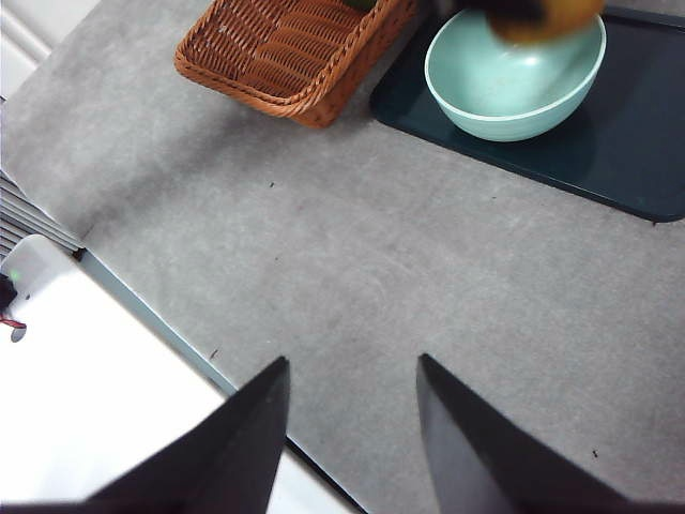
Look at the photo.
So how far away from us is the plate located at (632,139) in this picture? Roughly is fine. Answer: 34 cm
For this image, determine the depth of the bowl located at (514,80). Roughly is fine. Answer: 39 cm
Tell me how far into the scene the point at (460,184) sits, measured from the camera. Roughly is fine. Answer: 38 cm
I want to know how far the point at (141,70) is from the camera. Roughly is fine. Answer: 60 cm
How much further from the lens than the point at (582,493) is the point at (143,27)? Roughly is fine. Answer: 57 cm
How far back from the lens is the point at (376,53)? Roughly is fine. Answer: 44 cm
Identify whichever of the point at (614,472) and the point at (399,265) lies farther from the camera. Answer: the point at (399,265)
